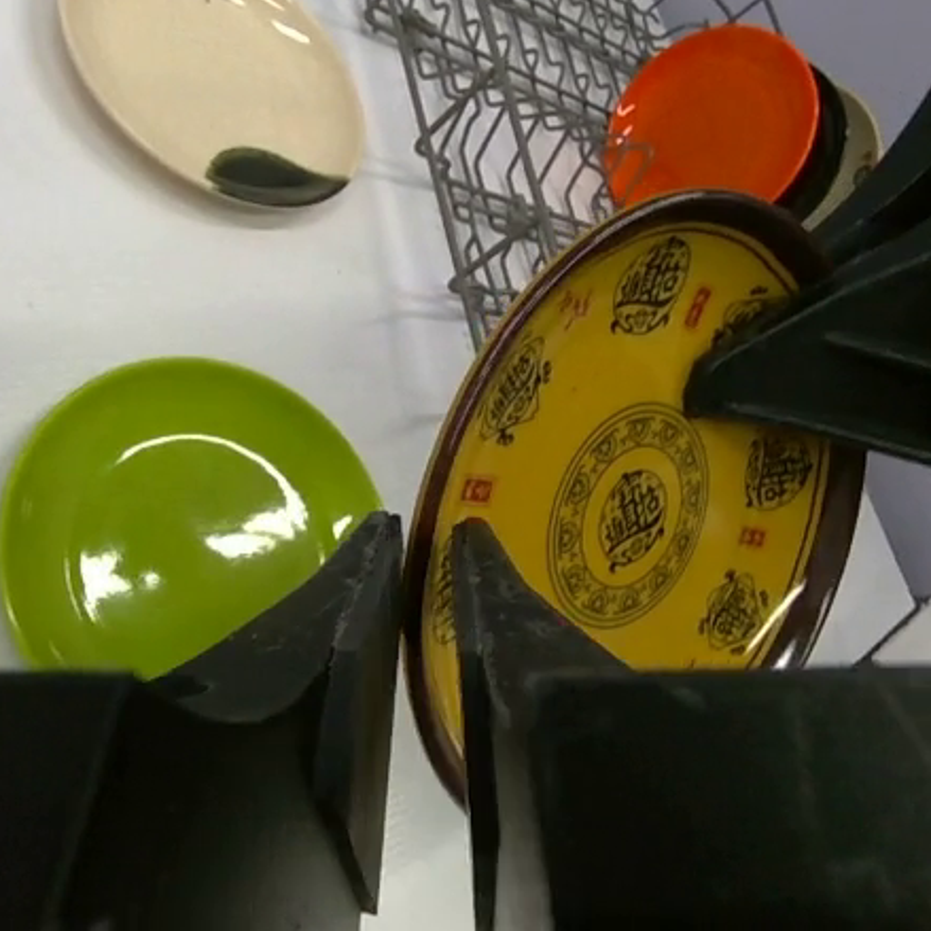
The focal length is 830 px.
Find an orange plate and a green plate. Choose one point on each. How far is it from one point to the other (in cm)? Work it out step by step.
Orange plate: pixel (722, 104), depth ≈ 56.8 cm
Green plate: pixel (181, 490), depth ≈ 30.3 cm
Offset across the image ≈ 37.5 cm
Depth offset = 56.8 - 30.3 = 26.5 cm
Total distance = √(offset across the image² + depth offset²) = √(37.5² + 26.5²) = 45.9 cm
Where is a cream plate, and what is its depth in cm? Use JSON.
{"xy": [194, 49], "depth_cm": 38.2}
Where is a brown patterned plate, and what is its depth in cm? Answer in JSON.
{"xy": [683, 537], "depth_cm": 21.1}
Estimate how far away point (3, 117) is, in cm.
31.1
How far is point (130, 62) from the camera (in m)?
0.356
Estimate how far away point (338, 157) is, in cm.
41.5
